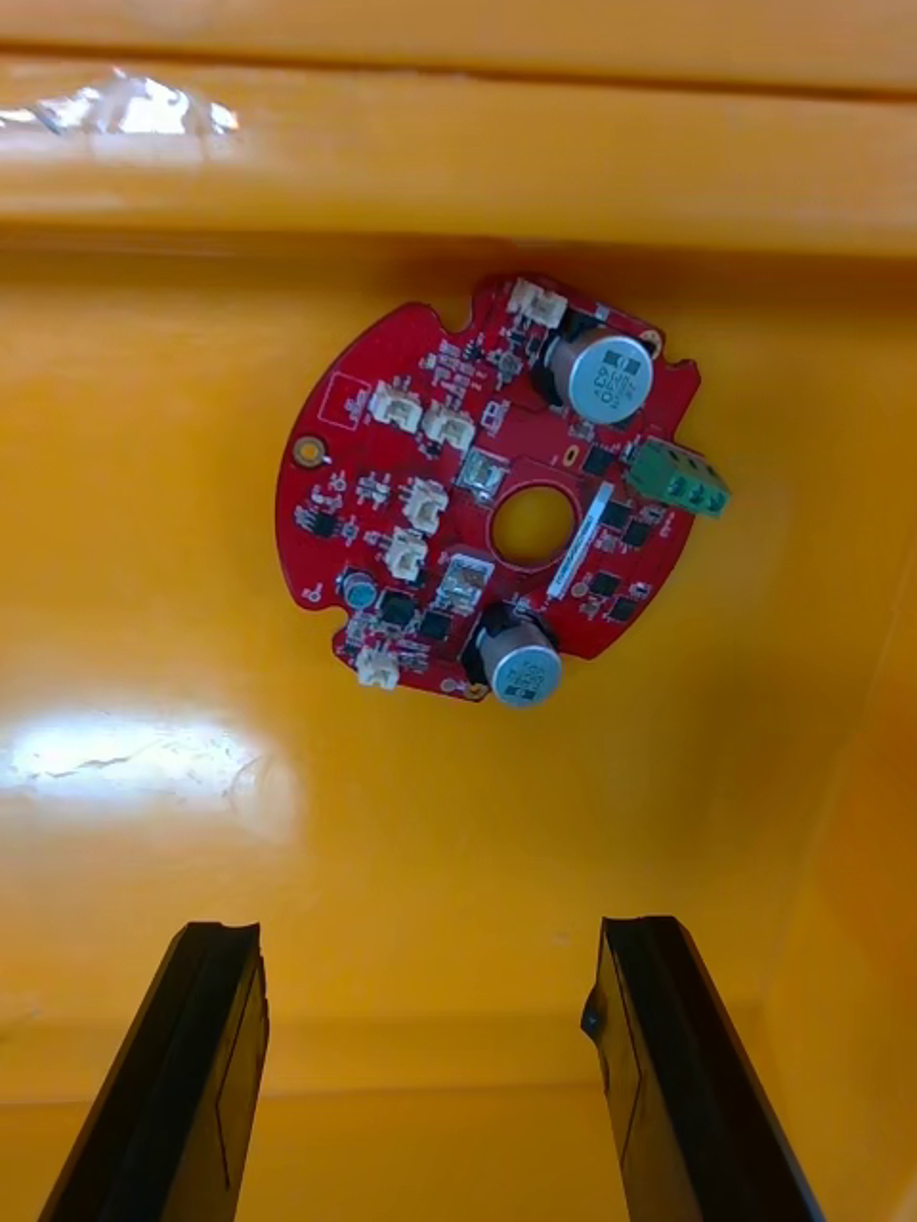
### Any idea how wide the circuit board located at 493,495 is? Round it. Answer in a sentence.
That'd be about 9 centimetres.

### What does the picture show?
A roundish red circuit board with a hole in it lies on a glossy yellow-orange surface, with two dark gripper fingers at the bottom of the view.

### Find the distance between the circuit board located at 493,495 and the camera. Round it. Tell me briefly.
Maybe 15 centimetres.

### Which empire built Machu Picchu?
The Inca Empire

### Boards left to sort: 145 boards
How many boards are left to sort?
There are 145 boards left to sort.

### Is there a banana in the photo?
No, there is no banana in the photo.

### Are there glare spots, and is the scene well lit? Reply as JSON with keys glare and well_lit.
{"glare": true, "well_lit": true}

